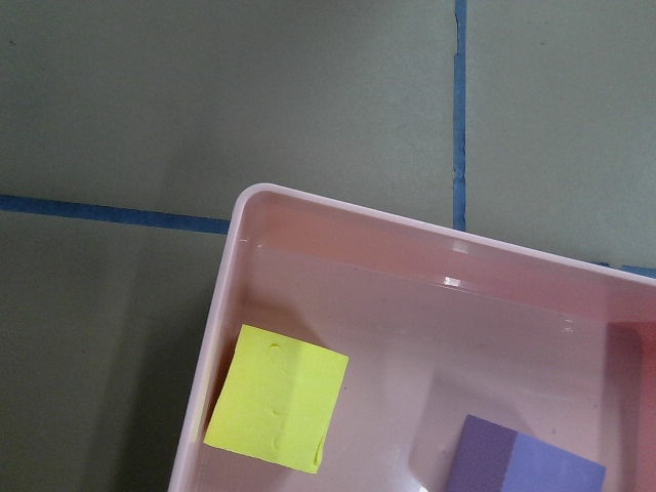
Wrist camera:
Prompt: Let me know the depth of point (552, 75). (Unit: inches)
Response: Seen from the camera, point (552, 75) lies at a depth of 15.5 inches.

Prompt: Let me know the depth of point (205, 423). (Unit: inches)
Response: Seen from the camera, point (205, 423) lies at a depth of 9.6 inches.

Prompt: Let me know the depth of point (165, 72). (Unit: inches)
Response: Seen from the camera, point (165, 72) lies at a depth of 13.2 inches.

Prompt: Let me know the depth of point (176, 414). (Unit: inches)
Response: Seen from the camera, point (176, 414) lies at a depth of 11.7 inches.

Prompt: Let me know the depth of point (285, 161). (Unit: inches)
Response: Seen from the camera, point (285, 161) lies at a depth of 13.4 inches.

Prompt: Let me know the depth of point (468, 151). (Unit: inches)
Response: Seen from the camera, point (468, 151) lies at a depth of 14.5 inches.

